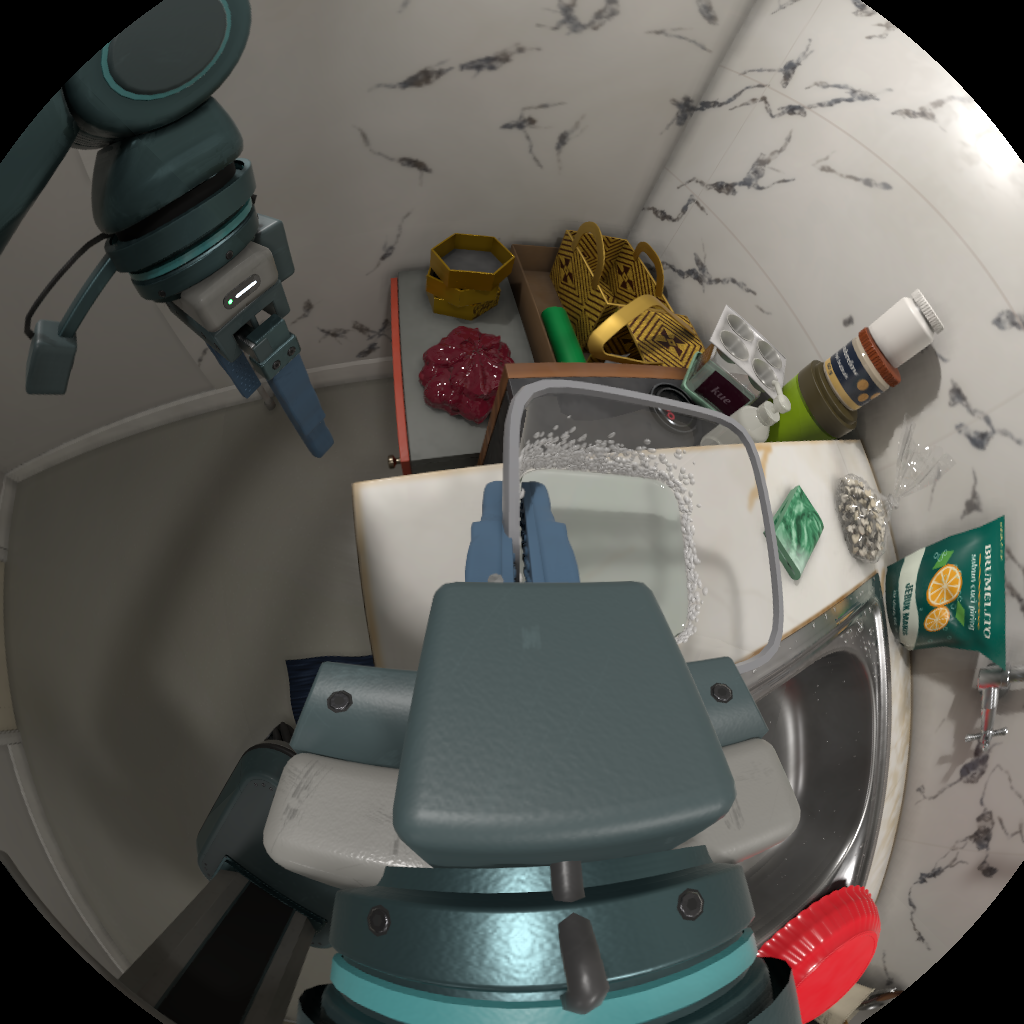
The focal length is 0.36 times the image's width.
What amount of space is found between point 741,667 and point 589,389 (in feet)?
0.437

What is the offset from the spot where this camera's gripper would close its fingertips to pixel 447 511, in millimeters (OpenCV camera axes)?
(-38, 6, 41)

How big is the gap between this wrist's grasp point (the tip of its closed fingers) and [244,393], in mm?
230

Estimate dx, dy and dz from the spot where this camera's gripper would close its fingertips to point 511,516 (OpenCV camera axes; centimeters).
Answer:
(-0.2, 0.8, -4.4)

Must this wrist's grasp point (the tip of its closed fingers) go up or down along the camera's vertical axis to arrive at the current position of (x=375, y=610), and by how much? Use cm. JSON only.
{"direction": "down", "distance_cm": 5.9}

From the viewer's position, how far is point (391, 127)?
0.383 m

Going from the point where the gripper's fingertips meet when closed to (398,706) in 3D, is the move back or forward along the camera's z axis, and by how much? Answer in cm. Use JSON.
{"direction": "back", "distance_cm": 11.5}

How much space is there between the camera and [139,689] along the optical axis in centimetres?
65.4

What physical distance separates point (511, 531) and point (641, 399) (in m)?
0.085

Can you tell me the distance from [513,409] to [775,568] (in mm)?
139

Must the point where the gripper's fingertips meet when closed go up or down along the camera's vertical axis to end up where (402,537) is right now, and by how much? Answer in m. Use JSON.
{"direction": "down", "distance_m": 0.020}

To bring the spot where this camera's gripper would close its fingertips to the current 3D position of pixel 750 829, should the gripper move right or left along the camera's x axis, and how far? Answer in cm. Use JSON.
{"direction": "right", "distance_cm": 3.2}

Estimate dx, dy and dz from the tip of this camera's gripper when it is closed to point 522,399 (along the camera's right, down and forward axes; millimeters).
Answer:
(3, -37, -29)

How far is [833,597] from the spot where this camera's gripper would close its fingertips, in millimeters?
326

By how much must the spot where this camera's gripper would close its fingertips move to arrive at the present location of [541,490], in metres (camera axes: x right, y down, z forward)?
(0.011, -0.003, -0.013)

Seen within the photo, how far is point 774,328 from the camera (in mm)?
447

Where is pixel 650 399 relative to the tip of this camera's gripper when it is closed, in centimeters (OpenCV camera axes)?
(6.0, -4.4, -1.5)

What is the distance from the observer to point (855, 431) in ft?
1.154

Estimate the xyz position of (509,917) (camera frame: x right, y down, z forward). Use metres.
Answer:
(0.000, 0.037, 0.019)

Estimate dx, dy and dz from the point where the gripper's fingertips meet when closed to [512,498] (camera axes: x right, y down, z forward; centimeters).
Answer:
(-0.1, 0.2, -4.2)
